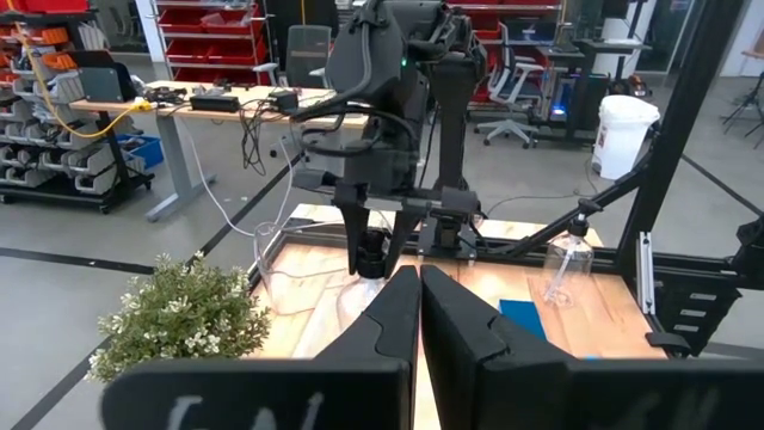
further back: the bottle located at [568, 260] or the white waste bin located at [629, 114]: The white waste bin
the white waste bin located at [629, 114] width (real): 34 centimetres
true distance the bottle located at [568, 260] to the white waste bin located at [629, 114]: 288 centimetres
